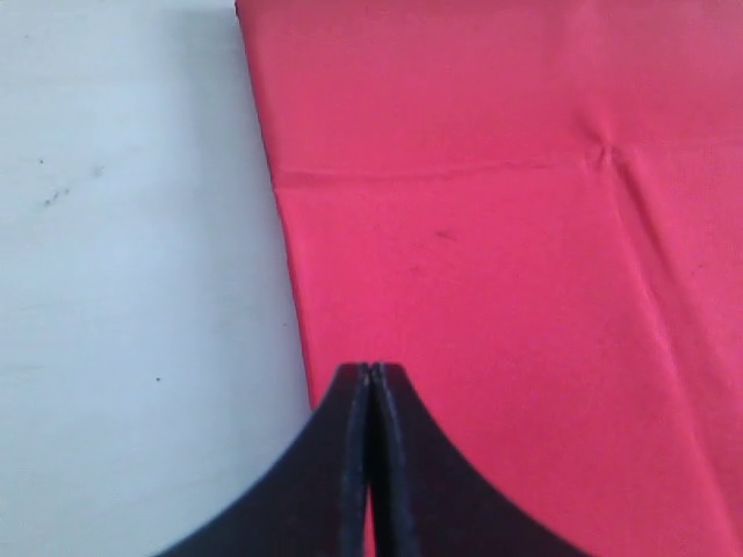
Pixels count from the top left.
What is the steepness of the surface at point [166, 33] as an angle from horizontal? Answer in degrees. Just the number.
0
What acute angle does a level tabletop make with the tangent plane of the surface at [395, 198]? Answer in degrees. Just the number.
7
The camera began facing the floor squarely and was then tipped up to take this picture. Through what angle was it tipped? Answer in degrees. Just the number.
20
